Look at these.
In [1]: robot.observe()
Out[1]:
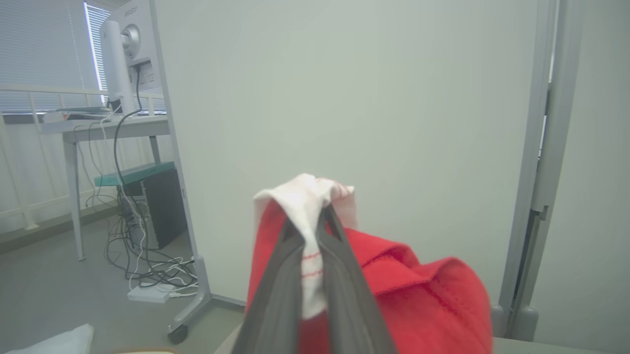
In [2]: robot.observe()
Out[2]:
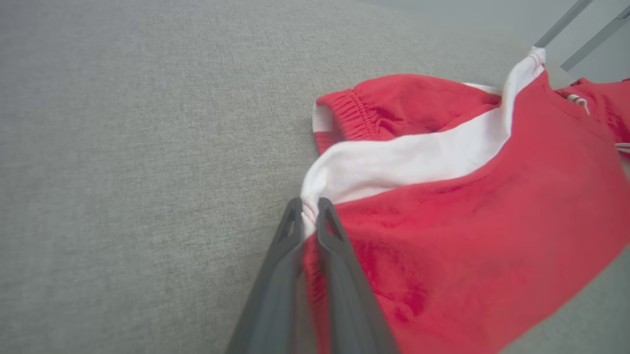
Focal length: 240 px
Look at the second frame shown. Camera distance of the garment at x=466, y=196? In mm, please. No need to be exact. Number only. 154
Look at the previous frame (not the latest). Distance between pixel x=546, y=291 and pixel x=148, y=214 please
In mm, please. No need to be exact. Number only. 1787
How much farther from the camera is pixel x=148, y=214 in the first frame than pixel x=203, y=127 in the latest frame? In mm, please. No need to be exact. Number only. 1294
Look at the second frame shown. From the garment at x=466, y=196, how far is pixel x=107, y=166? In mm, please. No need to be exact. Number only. 205
